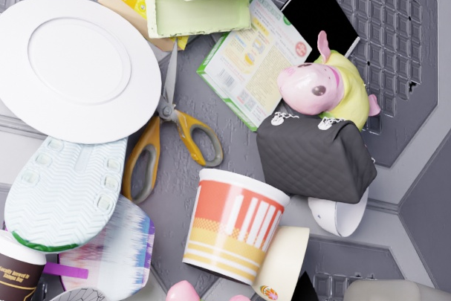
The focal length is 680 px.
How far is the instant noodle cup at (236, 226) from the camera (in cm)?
89.2
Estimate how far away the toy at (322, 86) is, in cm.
103.9
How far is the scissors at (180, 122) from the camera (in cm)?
89.4
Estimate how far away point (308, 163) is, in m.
0.92
